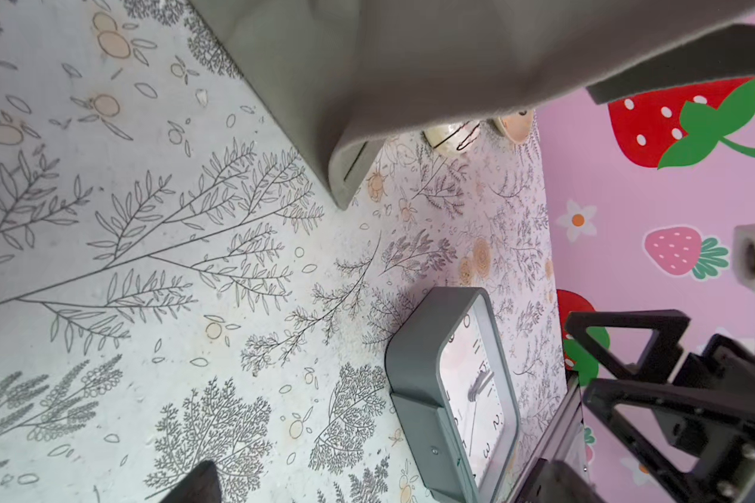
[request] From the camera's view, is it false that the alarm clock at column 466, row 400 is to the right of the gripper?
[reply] no
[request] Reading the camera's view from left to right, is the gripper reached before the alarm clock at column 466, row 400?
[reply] yes
